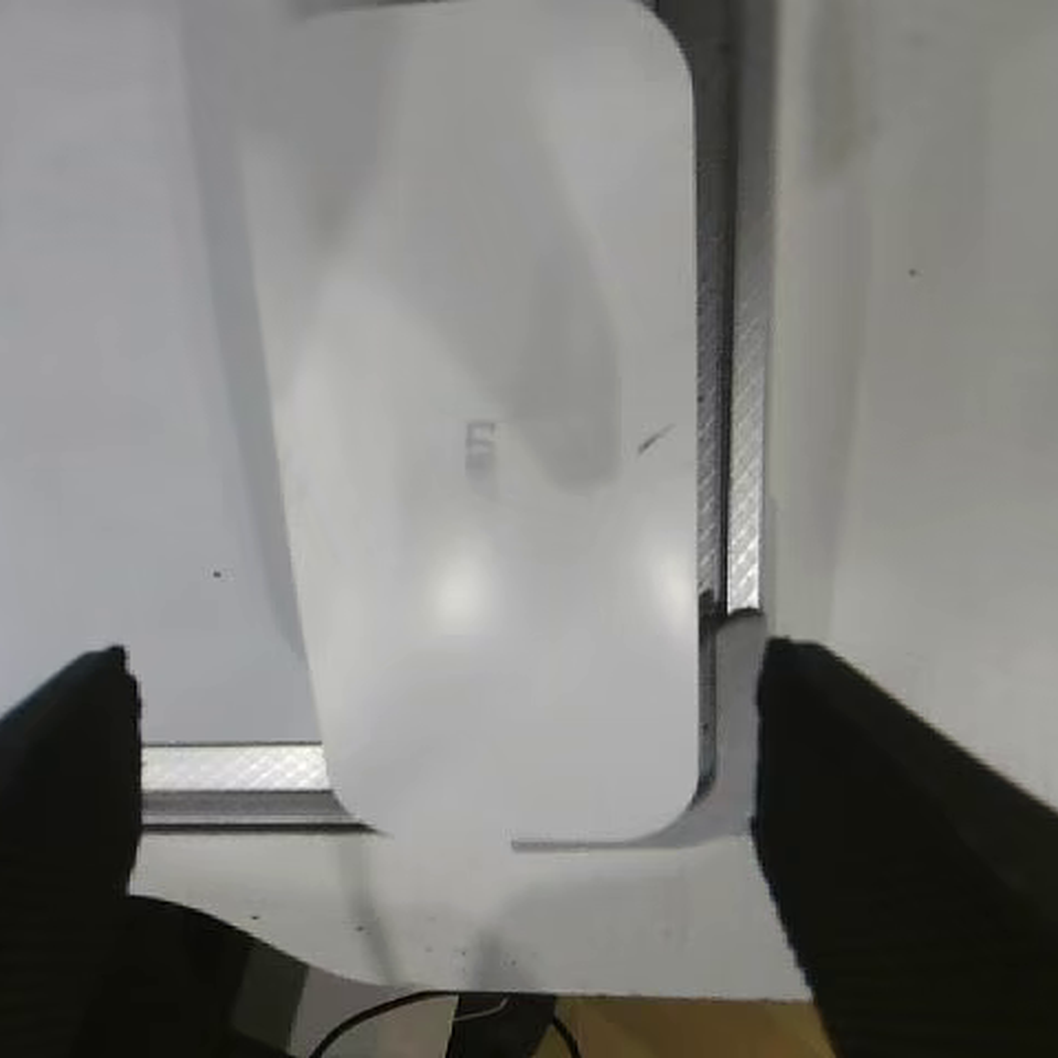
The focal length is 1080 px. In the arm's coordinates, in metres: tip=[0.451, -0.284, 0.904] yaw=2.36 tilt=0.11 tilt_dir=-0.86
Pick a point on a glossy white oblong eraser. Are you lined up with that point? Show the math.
Glossy white oblong eraser: pixel (481, 422)
Going straight down, the gripper lands at: (470, 526)
Gap right in the image ≈ 0.001 m
Gap up in the image ≈ 0.017 m
Image right, in the arm's axes = (cos(yaw), sin(yaw)) = (cos(2.36), sin(2.36)) = (-0.710, 0.704)
Image up, in the arm's axes = (-sin(yaw), cos(yaw)) = (-0.704, -0.710)
Move = gap right × image right + gap up × image up = 0.001 × (-0.710, 0.704) + 0.017 × (-0.704, -0.710) = (-0.013, -0.011) m
New position = tip + move = (0.451, -0.284) + (-0.013, -0.011) = (0.438, -0.295) m
Distance to move = √((-0.013)² + (-0.011)²) = 0.017 m
Lined up (within 0.02 m)? 0.017 < 0.02, so yes
